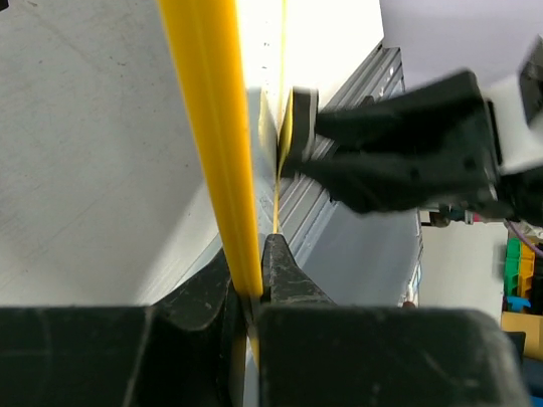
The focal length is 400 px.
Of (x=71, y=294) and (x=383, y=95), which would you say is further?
(x=383, y=95)

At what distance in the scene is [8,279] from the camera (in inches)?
7.91

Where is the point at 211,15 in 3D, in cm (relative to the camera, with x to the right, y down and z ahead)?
(-0.7, -2.2, 4.5)

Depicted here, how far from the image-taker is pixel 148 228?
276 mm

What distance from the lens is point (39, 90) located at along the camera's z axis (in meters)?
0.207

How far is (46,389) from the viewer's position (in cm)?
3.1

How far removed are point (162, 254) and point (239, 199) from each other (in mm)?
234

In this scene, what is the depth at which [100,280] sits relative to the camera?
246 millimetres

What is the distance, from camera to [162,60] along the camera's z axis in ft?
0.904

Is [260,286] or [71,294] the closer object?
[260,286]

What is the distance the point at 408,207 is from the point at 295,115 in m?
0.107

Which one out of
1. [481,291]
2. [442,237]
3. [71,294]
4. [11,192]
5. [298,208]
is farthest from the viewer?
[442,237]

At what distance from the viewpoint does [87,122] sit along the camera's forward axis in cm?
23.2

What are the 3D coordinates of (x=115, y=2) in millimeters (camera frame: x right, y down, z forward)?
(-97, -125, 241)

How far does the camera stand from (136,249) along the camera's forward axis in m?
0.268

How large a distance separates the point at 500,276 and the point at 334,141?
281.1 cm

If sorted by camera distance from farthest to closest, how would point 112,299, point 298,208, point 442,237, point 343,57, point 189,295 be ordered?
point 442,237, point 343,57, point 298,208, point 112,299, point 189,295

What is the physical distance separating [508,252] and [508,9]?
2.483 m

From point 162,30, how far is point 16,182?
0.143m

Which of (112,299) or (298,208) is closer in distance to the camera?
(112,299)

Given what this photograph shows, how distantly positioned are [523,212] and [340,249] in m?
0.303

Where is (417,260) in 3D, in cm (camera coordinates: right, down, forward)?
(39.6, 15.5, 106.5)

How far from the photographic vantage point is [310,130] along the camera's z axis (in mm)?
244
